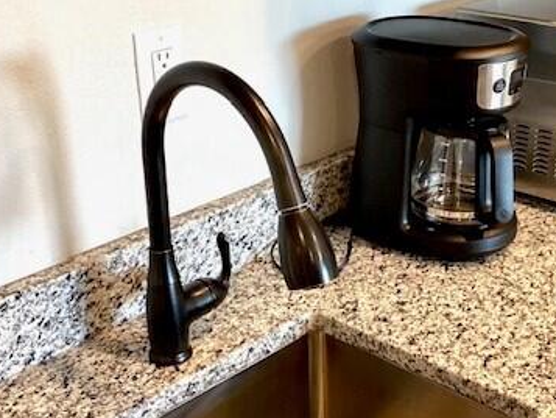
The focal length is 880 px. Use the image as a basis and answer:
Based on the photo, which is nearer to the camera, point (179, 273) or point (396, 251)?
point (179, 273)

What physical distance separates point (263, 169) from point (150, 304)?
328 millimetres

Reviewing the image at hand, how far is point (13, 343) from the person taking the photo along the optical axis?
96cm

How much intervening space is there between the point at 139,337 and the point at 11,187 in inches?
9.0

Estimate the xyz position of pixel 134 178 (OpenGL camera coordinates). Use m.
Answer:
(-0.17, 0.04, -1.07)

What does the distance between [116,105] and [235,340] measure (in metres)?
0.30

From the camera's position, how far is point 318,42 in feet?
4.06

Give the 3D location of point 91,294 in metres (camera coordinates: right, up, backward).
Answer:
(-0.21, -0.10, -1.02)

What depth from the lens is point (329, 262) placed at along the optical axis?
0.81m

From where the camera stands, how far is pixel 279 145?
80 centimetres

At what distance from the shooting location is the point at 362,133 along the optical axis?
1224 mm

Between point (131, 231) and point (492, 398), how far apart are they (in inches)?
18.5

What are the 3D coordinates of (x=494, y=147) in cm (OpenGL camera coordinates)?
(27, 8, -109)

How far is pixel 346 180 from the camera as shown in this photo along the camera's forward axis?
132 cm

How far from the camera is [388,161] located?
1.19m

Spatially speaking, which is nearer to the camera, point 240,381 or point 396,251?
point 240,381

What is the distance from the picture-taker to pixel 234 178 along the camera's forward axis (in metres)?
1.18

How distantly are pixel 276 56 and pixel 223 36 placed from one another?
4.1 inches

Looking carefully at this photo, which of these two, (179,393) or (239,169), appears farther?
(239,169)

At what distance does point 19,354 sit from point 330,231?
497 millimetres

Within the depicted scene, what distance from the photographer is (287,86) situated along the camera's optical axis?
1216 mm
